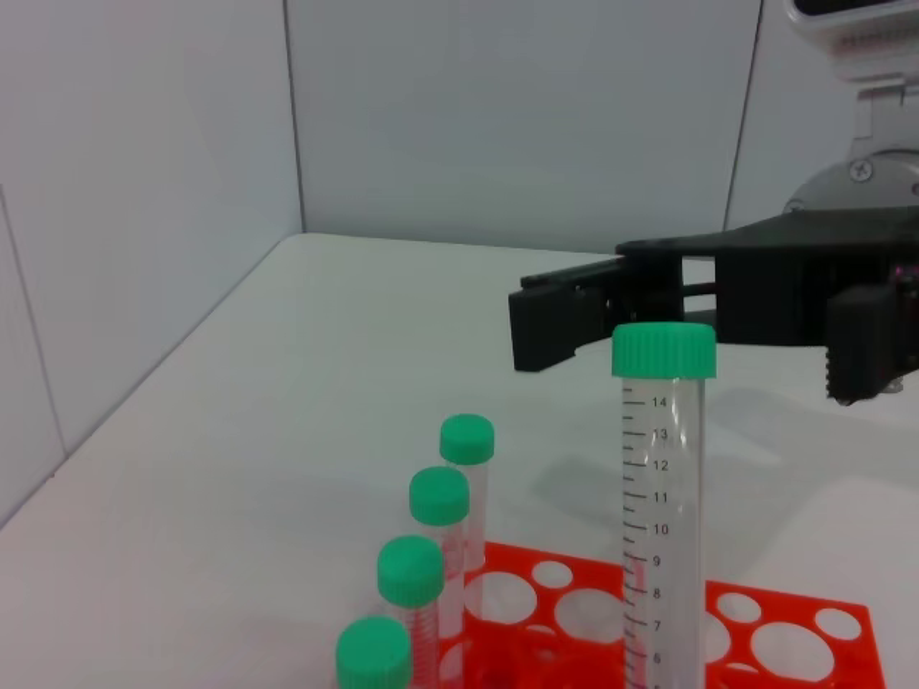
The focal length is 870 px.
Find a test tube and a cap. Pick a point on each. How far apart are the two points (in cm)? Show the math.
Test tube: pixel (409, 563), depth ≈ 26.8 cm
Cap: pixel (375, 646), depth ≈ 24.0 cm
Difference in the image plane ≈ 1.8 cm
Depth difference = 26.8 - 24.0 = 2.8 cm
Straight-line distance = √(difference in the image plane² + depth difference²) = √(1.8² + 2.8²) = 3.3 cm
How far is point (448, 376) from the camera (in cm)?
59.1
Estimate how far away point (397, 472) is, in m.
0.50
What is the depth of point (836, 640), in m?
0.33
